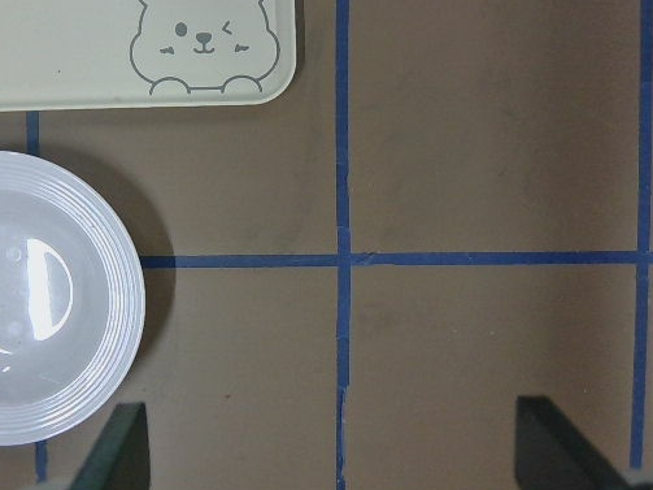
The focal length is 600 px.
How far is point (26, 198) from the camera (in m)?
0.456
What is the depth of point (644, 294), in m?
0.480
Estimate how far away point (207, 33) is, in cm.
46.8
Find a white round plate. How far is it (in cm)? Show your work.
Pixel: (4, 286)
Endpoints: (5, 152), (5, 443)
Apparent size = 443 − 152 = 291 px
Actual size ≈ 22.5 cm
Depth = focal length × actual size ÷ apparent size = 600 × 22.5 ÷ 291 = 46.4 cm
